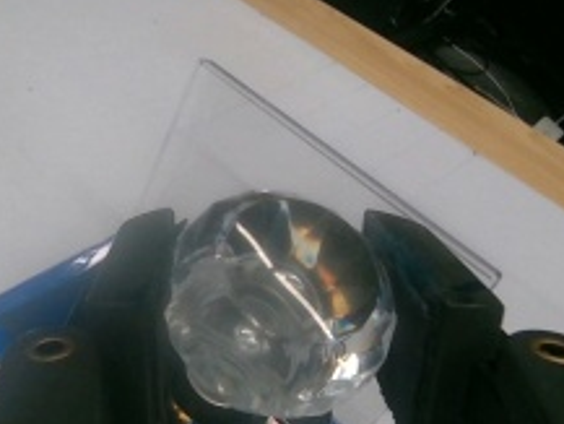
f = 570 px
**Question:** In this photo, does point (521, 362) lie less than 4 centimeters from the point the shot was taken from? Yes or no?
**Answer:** no

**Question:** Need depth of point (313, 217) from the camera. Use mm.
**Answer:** roughly 91 millimeters

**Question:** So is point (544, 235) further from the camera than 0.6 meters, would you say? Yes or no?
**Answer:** no

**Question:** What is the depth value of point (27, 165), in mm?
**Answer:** roughly 292 millimeters

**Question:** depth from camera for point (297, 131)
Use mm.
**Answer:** roughly 209 millimeters

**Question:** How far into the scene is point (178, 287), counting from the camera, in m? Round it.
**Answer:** roughly 0.09 meters

